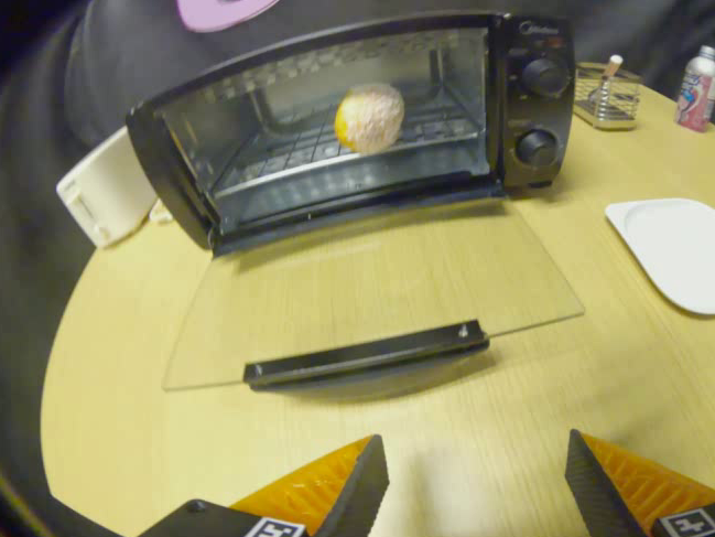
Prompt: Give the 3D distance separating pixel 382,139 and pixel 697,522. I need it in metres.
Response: 0.297 meters

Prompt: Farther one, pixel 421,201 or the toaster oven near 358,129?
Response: pixel 421,201

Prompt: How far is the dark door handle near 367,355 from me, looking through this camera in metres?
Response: 0.199 meters

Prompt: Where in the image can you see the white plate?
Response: 690,254

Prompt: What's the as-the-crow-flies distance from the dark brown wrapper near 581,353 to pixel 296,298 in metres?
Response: This photo doesn't show any dark brown wrapper.

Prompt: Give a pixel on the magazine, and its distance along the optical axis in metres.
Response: I can't spot any magazine.

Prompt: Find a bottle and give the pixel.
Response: 699,90

